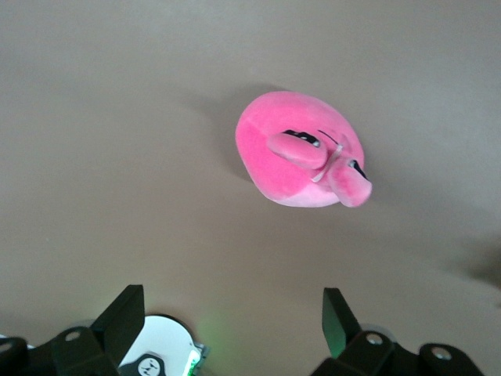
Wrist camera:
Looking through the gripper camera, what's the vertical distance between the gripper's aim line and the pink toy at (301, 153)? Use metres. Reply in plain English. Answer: About 0.087 m up.
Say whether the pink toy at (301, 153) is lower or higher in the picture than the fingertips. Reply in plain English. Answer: In the picture, the pink toy at (301, 153) appears higher than the fingertips.
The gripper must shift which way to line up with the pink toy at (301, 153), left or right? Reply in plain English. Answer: Right, no doubt.
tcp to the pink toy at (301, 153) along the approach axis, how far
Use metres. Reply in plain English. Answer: Roughly 0.137 m ahead of the tips.
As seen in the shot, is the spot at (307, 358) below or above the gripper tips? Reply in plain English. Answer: In the shot, the spot at (307, 358) is below the gripper tips.
